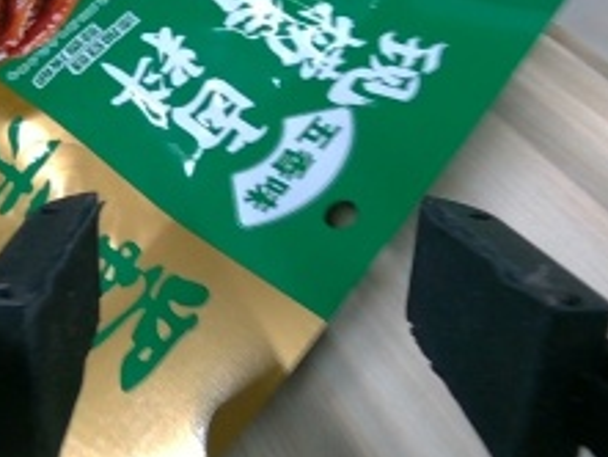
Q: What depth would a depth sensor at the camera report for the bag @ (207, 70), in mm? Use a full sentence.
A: The distance between the lens and the bag @ (207, 70) is 165 millimetres.
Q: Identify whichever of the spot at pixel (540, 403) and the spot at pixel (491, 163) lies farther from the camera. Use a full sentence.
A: Of the two, the spot at pixel (540, 403) and the spot at pixel (491, 163), the farther is the spot at pixel (491, 163).
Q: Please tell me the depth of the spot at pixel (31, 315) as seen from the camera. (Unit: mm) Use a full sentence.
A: From the viewpoint of this photo, the spot at pixel (31, 315) is 64 millimetres away.
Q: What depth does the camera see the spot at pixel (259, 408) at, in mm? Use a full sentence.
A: Looking through the camera, the spot at pixel (259, 408) is about 132 millimetres away.
